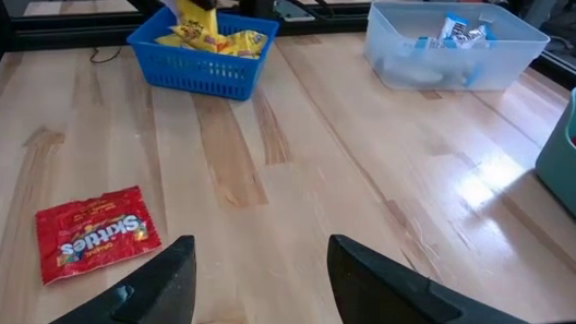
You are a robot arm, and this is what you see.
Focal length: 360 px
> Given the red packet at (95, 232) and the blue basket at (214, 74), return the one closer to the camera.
Going with the red packet.
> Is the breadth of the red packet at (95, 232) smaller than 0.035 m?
no
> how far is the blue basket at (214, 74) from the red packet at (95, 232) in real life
Straight line: 22.2 cm.
